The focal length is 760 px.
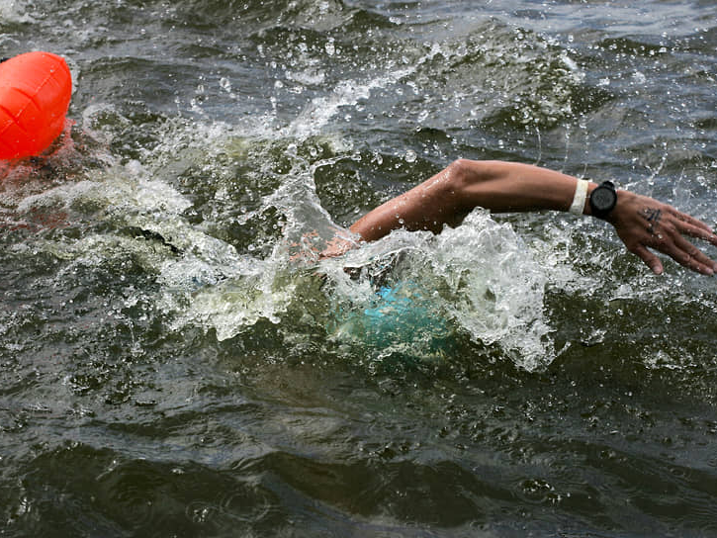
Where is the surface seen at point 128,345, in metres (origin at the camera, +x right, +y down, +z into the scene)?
(-1.16, 0.39, 3.84)

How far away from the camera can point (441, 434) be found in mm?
3381

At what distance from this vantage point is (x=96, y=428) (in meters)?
3.28

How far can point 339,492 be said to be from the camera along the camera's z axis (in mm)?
3048

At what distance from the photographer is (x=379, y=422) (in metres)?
3.44

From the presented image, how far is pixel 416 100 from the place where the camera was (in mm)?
6980

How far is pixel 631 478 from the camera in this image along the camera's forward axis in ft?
10.4

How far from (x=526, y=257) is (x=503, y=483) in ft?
4.94

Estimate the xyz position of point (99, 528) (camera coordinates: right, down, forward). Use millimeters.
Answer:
(-955, 957, 2801)

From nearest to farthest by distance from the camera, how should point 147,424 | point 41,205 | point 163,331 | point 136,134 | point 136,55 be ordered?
point 147,424 → point 163,331 → point 41,205 → point 136,134 → point 136,55

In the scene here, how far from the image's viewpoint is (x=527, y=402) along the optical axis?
3.63 meters

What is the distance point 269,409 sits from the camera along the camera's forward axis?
349 centimetres

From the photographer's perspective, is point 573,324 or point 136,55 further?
point 136,55

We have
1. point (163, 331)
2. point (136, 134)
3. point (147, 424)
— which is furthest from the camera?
point (136, 134)

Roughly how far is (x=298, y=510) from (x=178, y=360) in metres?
1.18

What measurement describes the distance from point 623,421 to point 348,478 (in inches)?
52.3

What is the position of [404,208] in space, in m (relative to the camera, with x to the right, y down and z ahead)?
(0.25, -0.33, 4.17)

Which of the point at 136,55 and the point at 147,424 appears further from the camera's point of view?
the point at 136,55

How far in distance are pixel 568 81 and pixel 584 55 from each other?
669 millimetres

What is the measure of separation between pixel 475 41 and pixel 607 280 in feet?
13.2

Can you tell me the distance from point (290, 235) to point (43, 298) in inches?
55.9

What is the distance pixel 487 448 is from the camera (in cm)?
331

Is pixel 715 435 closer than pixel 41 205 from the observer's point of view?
Yes
